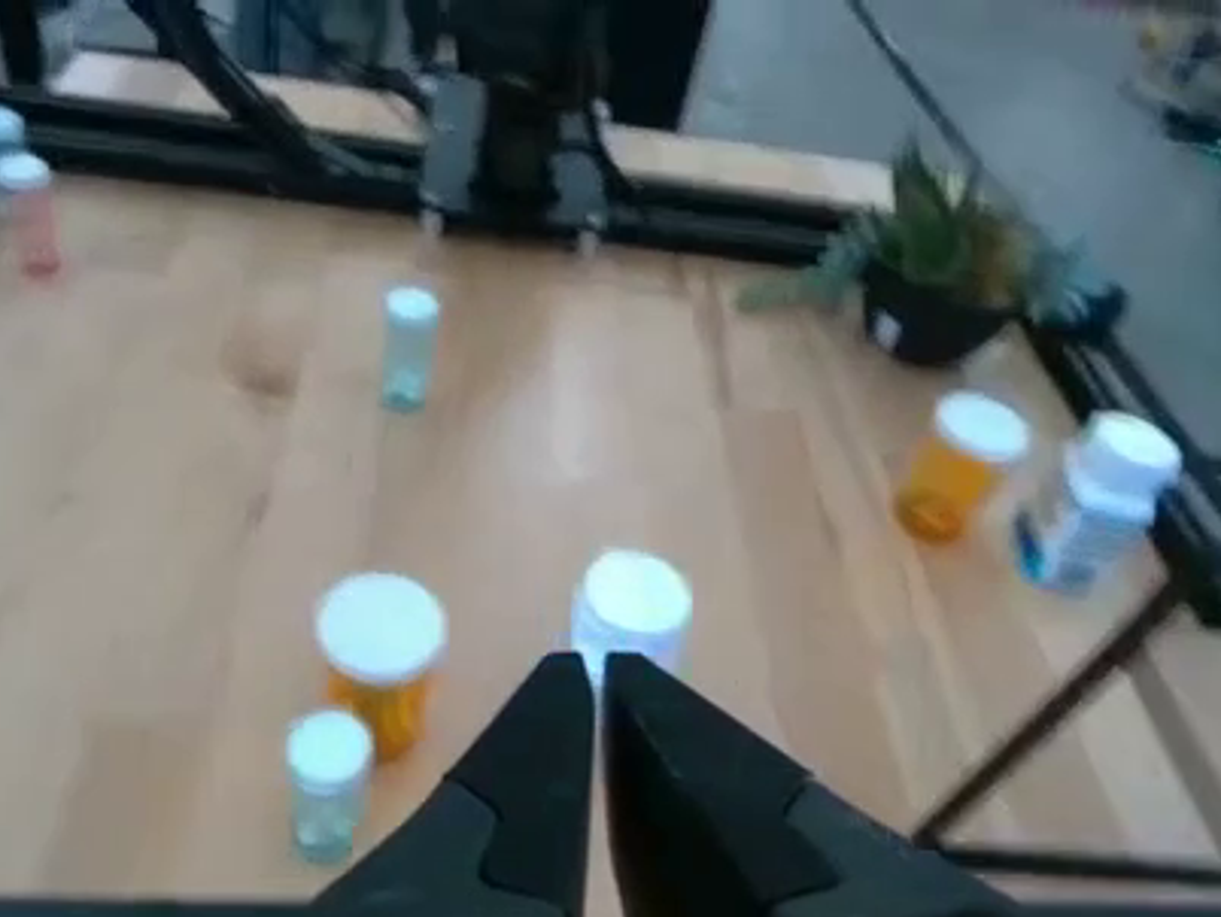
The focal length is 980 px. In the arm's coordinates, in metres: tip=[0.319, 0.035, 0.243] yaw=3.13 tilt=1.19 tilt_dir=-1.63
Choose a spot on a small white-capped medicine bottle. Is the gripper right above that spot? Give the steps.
Small white-capped medicine bottle: at (326, 748)
Spot straight below the gripper: below the picture
Error right in the picture ≈ -0.043 m
Error up in the picture ≈ 0.119 m
Picture right, in the arm's axes = (cos(yaw), sin(yaw)) = (cos(3.13), sin(3.13)) = (-1.000, 0.012)
Picture up, in the arm's axes = (-sin(yaw), cos(yaw)) = (-0.012, -1.000)
Move = error right × picture right + error up × picture up = -0.043 × (-1.000, 0.012) + 0.119 × (-0.012, -1.000) = (0.042, -0.120) m
Target = tip + move = (0.319, 0.035) + (0.042, -0.120) = (0.361, -0.085) m
Distance to move = √(0.042² + (-0.120)²) = 0.127 m
Lined up (within 0.02 m)? 0.127 ≥ 0.02, so no
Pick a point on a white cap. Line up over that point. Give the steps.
White cap: at (381, 617)
Spot straight below the gripper: below the picture
Error right in the picture ≈ -0.031 m
Error up in the picture ≈ 0.171 m
Picture right, in the arm's axes = (cos(yaw), sin(yaw)) = (cos(3.13), sin(3.13)) = (-1.000, 0.012)
Picture up, in the arm's axes = (-sin(yaw), cos(yaw)) = (-0.012, -1.000)
Move = error right × picture right + error up × picture up = -0.031 × (-1.000, 0.012) + 0.171 × (-0.012, -1.000) = (0.029, -0.171) m
Target = tip + move = (0.319, 0.035) + (0.029, -0.171) = (0.348, -0.136) m
Distance to move = √(0.029² + (-0.171)²) = 0.173 m
Lined up before moving (within 0.02 m)? 0.173 ≥ 0.02, so no
